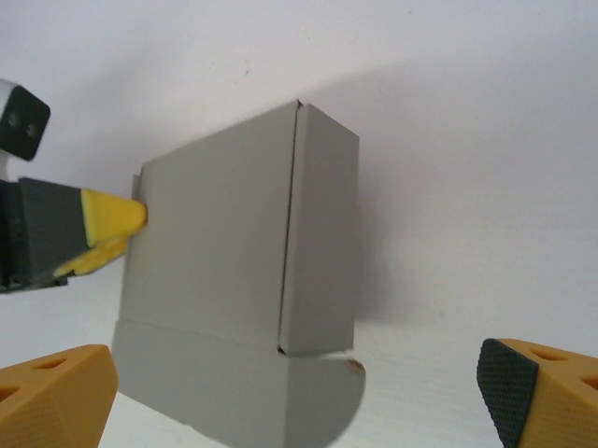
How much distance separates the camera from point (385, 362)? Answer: 182 millimeters.
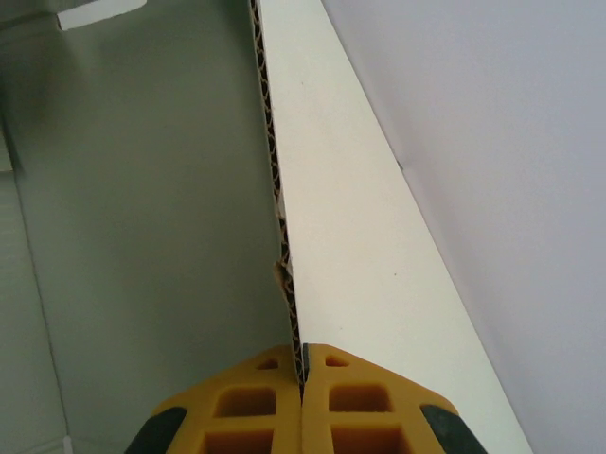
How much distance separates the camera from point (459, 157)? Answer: 437 millimeters.
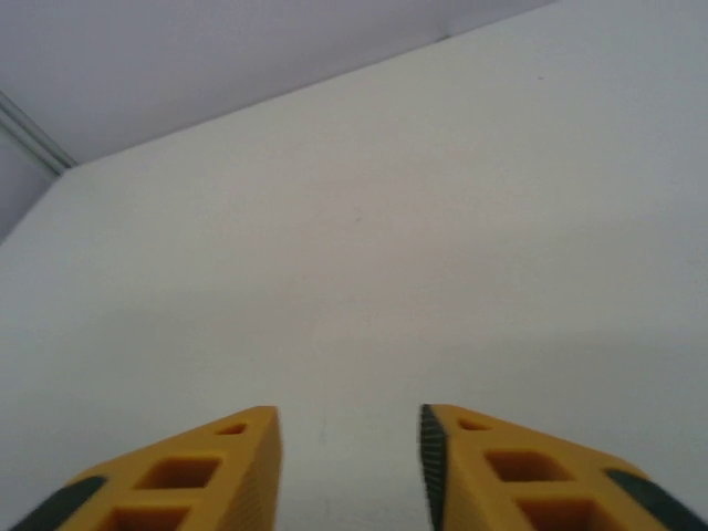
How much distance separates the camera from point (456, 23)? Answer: 430 millimeters.
